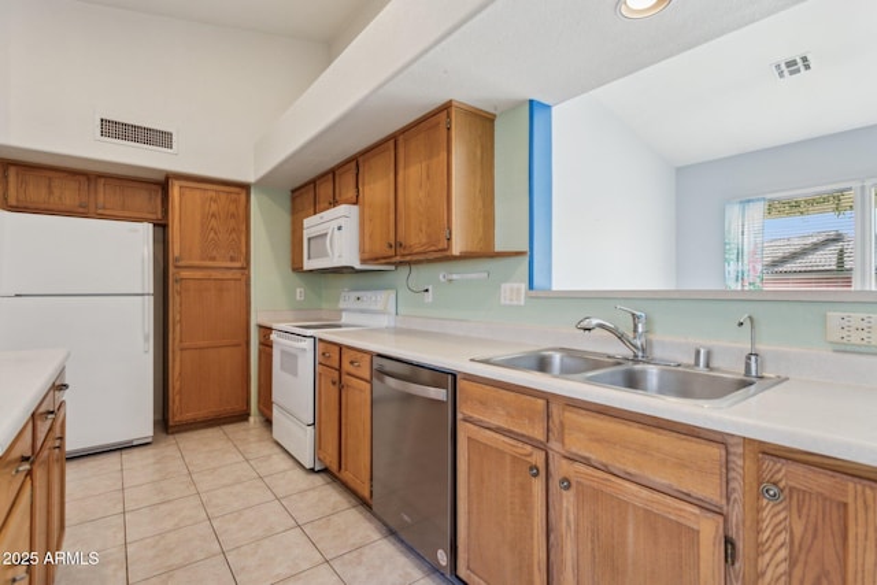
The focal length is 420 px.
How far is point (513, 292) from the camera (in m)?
2.188
